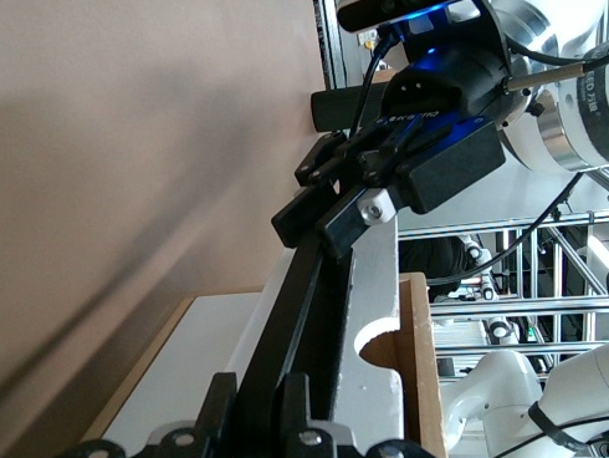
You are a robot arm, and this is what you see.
Find any bar. Give the pixel, then the depth in centimetres. Answer in JSON.

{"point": [297, 325], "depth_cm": 19}

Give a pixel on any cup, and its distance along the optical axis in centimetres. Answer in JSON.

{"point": null, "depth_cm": null}

